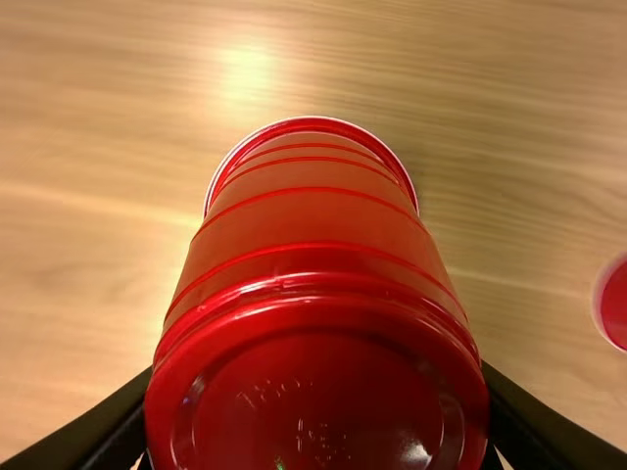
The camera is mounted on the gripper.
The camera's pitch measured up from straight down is 4°.
